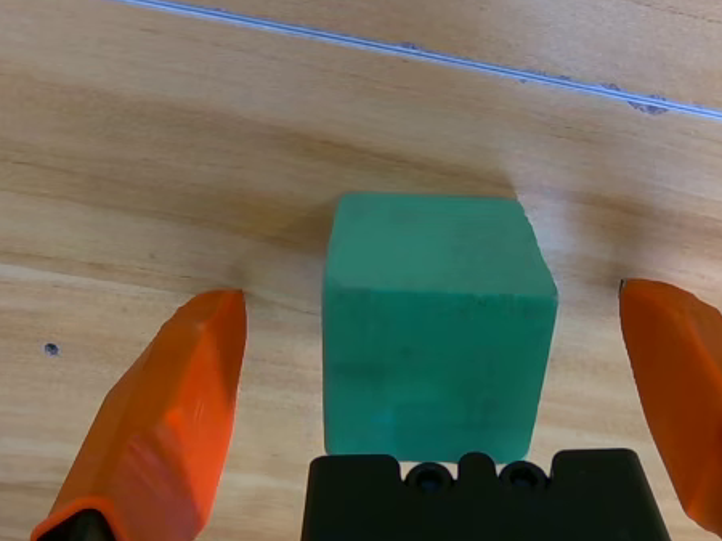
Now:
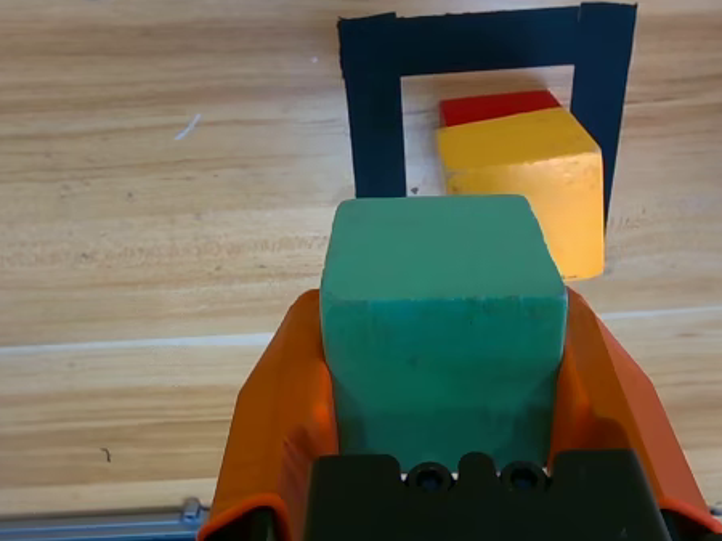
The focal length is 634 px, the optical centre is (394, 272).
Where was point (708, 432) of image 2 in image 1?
out of view
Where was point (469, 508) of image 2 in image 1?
on the gripper
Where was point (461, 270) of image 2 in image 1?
moved
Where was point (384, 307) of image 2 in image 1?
moved
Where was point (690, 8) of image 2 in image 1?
out of view
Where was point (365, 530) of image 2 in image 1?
on the gripper
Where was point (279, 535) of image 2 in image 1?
on the gripper
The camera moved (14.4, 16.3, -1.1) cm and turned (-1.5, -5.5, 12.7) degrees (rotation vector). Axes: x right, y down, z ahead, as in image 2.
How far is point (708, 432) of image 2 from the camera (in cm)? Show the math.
In image 1: out of view, so can't triangulate
Depth by eye: about 32.4 cm
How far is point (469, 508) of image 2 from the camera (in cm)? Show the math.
In image 1: it moves with the camera, so can't triangulate
Depth by eye: about 7.1 cm
